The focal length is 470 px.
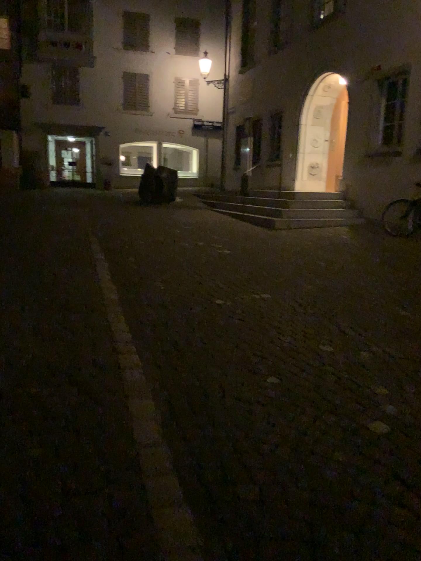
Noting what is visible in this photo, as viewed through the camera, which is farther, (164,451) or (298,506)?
(164,451)

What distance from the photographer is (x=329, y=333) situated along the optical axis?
378cm

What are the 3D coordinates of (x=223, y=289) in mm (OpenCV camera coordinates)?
(145, 155, 4840)

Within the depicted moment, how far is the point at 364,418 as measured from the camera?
2518 millimetres

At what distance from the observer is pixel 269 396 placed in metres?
2.73

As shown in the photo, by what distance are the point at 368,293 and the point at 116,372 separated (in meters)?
3.04

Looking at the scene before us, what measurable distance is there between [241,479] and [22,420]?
3.69ft

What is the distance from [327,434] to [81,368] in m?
1.52

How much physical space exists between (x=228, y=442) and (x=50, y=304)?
7.95 feet

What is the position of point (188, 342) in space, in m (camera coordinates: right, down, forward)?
(-0.16, 0.51, 3.52)

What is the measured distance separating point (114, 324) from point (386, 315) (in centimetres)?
244

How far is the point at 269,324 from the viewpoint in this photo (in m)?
3.93

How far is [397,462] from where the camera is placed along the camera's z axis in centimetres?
214

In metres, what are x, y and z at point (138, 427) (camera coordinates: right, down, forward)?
(-0.36, 0.76, 2.33)

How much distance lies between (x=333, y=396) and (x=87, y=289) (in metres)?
2.72

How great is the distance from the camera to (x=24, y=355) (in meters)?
3.05

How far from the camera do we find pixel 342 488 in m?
1.93

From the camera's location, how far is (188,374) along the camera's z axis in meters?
2.99

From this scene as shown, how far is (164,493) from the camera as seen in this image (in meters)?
1.91
